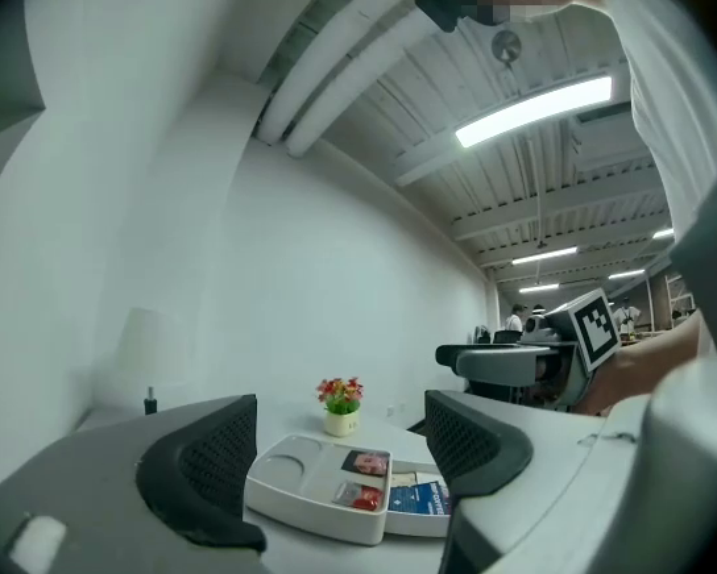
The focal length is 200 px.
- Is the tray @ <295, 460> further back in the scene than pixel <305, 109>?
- no
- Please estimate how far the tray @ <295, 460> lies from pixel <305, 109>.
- Close to 1.94 m.
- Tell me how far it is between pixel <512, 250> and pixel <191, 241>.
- approx 4.73 m
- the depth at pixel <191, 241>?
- It's about 0.63 m away.
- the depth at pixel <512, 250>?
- Its depth is about 3.48 m.
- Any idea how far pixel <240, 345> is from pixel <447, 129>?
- Around 2.36 m.
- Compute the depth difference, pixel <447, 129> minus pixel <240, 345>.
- Pixel <447, 129> sits 0.61 m further back.
